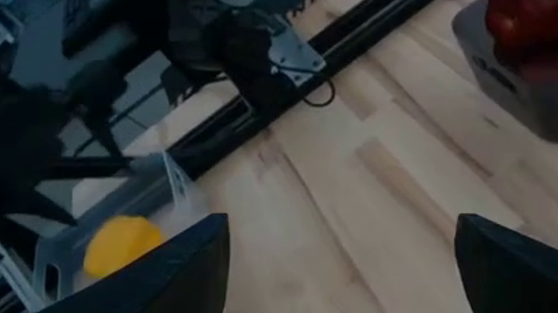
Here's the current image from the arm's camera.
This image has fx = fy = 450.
1. Relative to the gripper, is the red fruit at (540, 0) on the left?
no
2. Compute the up-down displacement of the red fruit at (540, 0) from the gripper's pointing axis in the end effector's frame.
4.9 cm up
3. Determine the axial distance between the fingertips and the red fruit at (540, 0).
25.6 cm
